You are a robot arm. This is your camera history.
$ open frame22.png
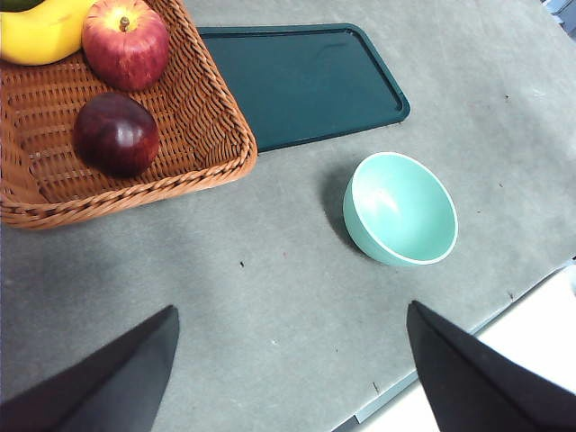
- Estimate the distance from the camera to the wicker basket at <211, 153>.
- 367 mm.
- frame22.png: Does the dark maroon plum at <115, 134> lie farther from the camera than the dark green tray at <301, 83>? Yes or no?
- No.
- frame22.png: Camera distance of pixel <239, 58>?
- 466 mm.
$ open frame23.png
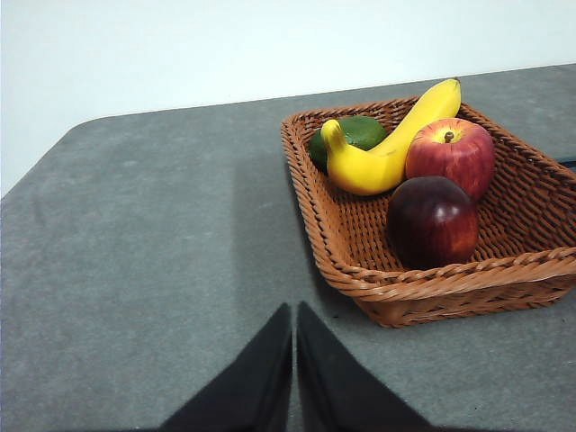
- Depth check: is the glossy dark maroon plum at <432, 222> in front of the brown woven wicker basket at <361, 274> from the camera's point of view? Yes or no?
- No.
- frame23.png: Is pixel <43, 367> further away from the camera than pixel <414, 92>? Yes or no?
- No.
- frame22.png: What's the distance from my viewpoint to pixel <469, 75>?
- 649 mm.
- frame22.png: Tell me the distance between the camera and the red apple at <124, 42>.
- 326 mm.
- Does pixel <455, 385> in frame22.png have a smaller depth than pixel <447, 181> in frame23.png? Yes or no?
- Yes.
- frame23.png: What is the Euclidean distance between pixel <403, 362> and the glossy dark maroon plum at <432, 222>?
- 88 mm.
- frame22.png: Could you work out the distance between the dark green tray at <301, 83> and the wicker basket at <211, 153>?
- 179 mm.
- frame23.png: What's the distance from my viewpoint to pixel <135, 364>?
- 256 mm.
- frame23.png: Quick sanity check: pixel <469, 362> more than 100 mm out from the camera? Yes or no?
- Yes.
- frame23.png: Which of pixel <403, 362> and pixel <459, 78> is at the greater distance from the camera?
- Pixel <459, 78>.
